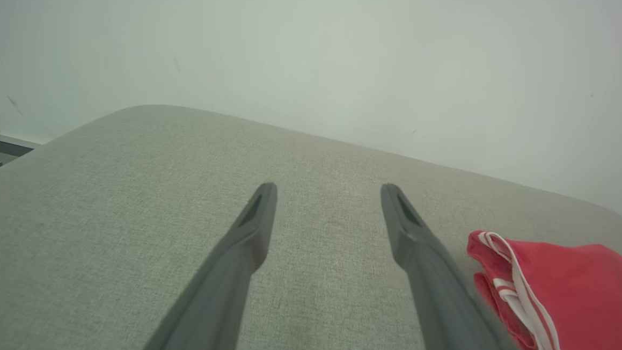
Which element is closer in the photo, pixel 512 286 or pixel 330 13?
pixel 512 286

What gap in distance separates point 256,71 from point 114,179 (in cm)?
41.7

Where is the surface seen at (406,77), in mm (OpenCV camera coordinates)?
(219, -222, 588)

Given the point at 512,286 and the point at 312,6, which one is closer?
the point at 512,286

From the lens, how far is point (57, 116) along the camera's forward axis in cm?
66.6

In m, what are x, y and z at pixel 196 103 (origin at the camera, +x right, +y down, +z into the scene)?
(-0.277, -0.173, 0.641)

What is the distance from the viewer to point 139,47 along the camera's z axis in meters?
0.585

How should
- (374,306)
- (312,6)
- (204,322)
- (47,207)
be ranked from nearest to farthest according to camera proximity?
(204,322)
(374,306)
(47,207)
(312,6)

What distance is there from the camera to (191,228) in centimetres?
23.0

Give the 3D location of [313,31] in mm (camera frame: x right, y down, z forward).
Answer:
(6, -304, 555)

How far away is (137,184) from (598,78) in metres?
0.923

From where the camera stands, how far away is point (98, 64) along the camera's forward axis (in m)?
0.604

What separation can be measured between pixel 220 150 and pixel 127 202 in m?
0.129

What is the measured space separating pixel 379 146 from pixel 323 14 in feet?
1.076

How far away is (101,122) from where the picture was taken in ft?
1.274

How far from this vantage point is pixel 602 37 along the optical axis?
0.513 metres

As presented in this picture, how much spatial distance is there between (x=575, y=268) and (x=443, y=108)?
0.481m

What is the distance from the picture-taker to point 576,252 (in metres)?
0.218

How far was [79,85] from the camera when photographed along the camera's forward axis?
62.7cm

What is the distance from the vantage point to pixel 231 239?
7.9 cm

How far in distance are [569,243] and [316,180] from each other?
13.65 inches

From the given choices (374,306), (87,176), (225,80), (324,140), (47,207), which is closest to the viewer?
(374,306)

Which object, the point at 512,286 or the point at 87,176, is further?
the point at 87,176
